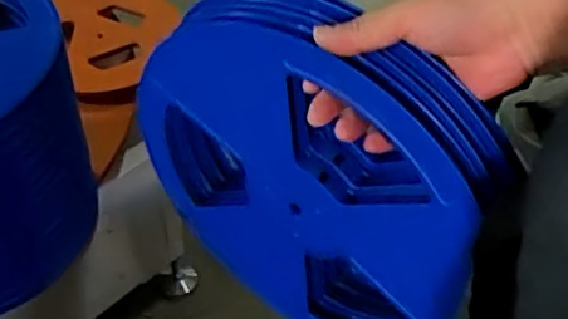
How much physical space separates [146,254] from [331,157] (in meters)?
0.776

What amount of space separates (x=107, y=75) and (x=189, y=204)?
1.579 feet

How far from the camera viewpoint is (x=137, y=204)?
1.133m

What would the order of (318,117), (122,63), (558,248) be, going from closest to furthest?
(558,248), (318,117), (122,63)

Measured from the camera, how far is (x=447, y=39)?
1.328 ft

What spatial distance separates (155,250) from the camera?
49.03 inches

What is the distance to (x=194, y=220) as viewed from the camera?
668 millimetres

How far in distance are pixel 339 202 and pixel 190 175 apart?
0.171 meters

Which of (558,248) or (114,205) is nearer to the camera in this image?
(558,248)

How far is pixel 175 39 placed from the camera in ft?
1.709

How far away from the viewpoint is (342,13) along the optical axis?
43.4 centimetres

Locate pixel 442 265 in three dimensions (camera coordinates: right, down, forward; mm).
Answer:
(115, 77, 528)

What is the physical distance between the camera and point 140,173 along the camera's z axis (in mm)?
1110

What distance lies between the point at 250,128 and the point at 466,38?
19.5cm

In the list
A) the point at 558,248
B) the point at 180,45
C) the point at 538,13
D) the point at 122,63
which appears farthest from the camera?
the point at 122,63

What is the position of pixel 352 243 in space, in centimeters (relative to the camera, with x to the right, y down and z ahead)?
(5.1, 6.4, 54.6)

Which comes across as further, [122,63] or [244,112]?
[122,63]

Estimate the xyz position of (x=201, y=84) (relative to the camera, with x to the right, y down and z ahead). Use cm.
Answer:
(-6.3, -5.7, 53.5)

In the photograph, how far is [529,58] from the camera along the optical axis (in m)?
0.398

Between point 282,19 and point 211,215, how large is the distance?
0.246m

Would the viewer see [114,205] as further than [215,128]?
Yes

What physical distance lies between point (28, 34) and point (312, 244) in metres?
0.374

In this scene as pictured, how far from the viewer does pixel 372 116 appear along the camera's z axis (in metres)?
0.438
